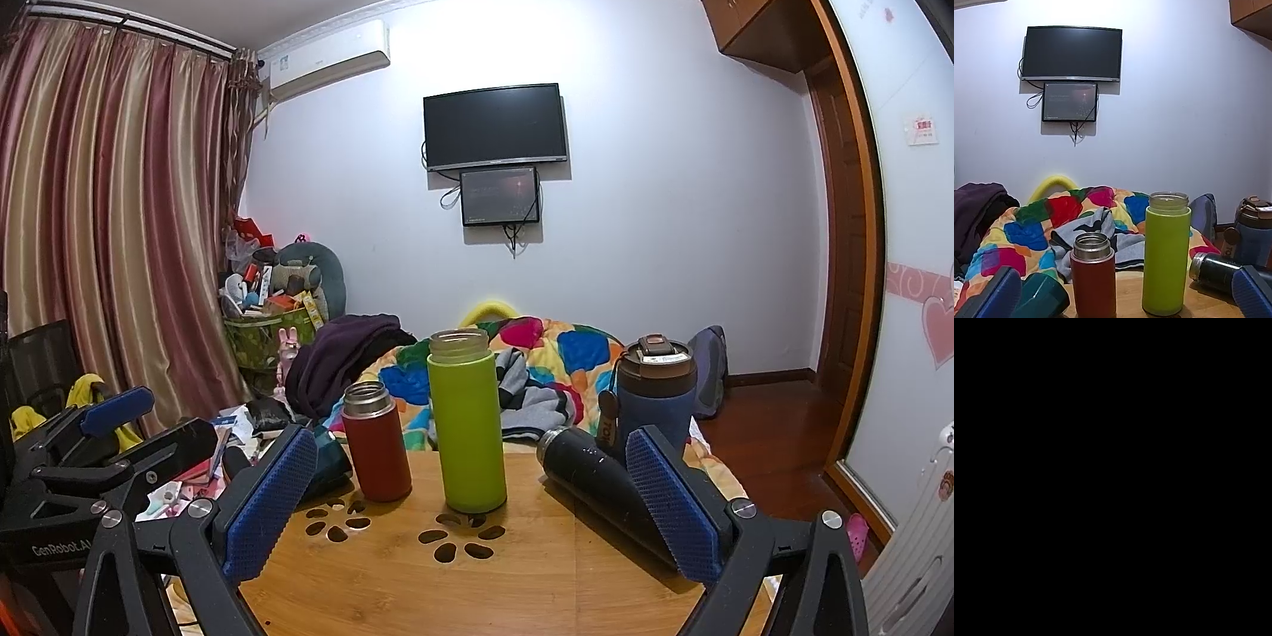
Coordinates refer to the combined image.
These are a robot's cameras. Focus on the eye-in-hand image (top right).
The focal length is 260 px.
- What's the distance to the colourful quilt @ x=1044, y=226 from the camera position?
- 0.89 m
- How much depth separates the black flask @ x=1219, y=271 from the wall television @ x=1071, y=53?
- 1.47 m
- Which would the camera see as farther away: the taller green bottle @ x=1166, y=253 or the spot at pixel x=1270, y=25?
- the spot at pixel x=1270, y=25
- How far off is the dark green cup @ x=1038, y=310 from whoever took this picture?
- 0.27 m
